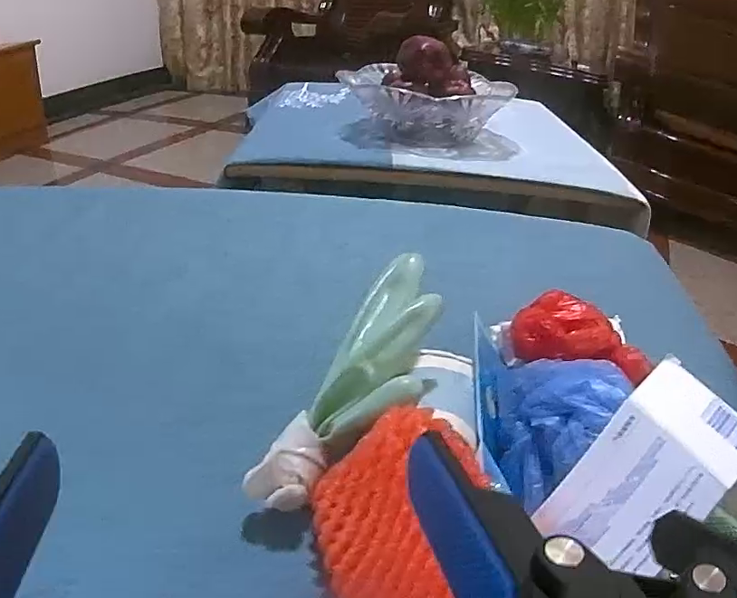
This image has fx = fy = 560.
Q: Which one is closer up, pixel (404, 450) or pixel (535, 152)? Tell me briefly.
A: Comparing how far pixel (404, 450) and pixel (535, 152) are from the camera, the nearer is pixel (404, 450).
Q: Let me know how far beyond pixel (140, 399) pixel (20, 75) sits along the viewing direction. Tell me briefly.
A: The depth of pixel (20, 75) exceeds that of pixel (140, 399) by 198.6 centimeters.
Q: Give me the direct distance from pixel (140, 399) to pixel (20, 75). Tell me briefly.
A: The direct distance between pixel (140, 399) and pixel (20, 75) works out to 284.2 centimeters.
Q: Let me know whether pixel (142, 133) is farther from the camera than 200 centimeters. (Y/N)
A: Y
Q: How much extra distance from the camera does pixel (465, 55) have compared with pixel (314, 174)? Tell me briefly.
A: The front-to-back separation from pixel (314, 174) back to pixel (465, 55) is 156.1 centimeters.
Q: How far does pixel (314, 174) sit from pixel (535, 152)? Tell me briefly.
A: The segment joining pixel (535, 152) and pixel (314, 174) has a length of 35.5 centimeters.
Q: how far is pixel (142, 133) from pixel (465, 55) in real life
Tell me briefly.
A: The segment joining pixel (465, 55) and pixel (142, 133) has a length of 166.2 centimeters.
